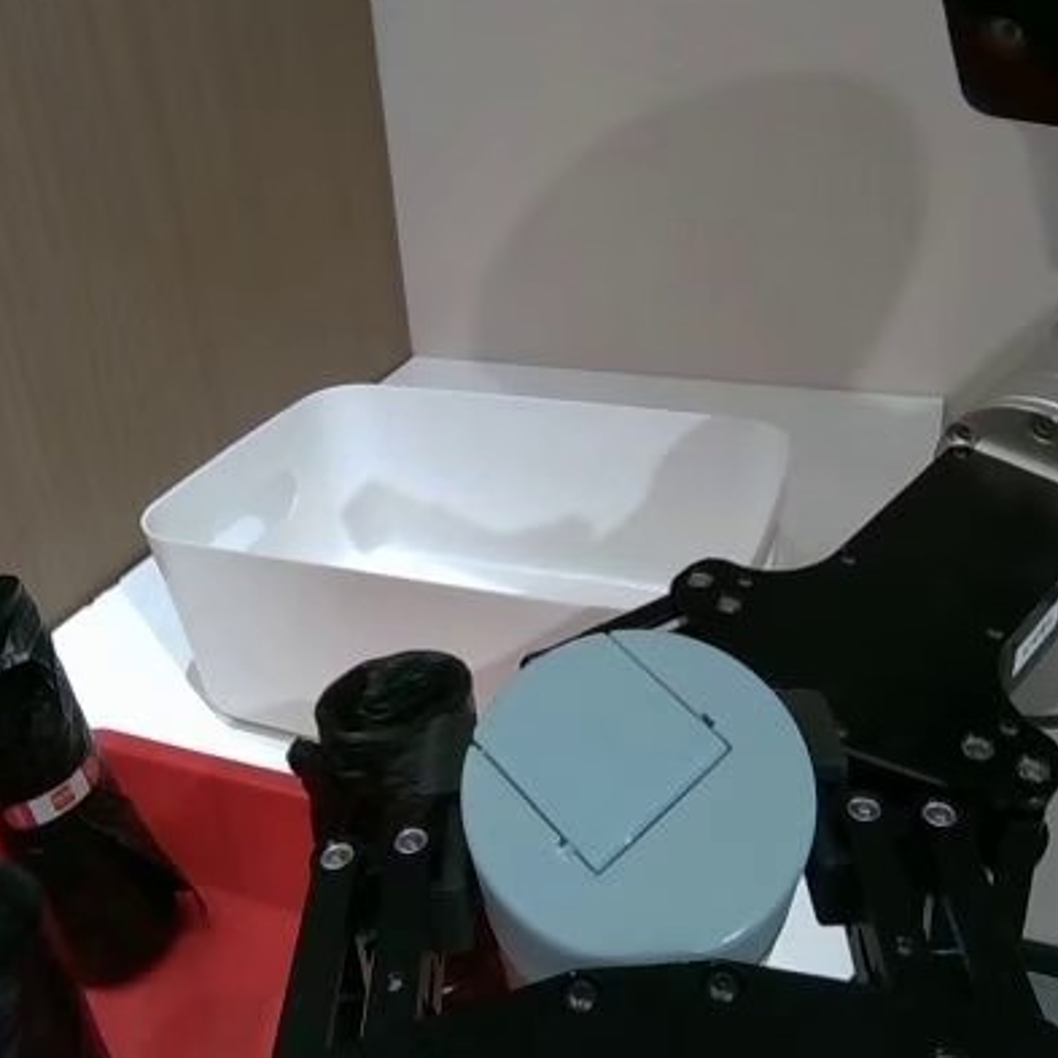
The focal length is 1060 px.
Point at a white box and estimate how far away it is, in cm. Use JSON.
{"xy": [380, 520], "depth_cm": 68.1}
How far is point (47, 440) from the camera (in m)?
0.617
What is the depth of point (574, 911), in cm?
14.5
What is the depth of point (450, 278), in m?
0.976
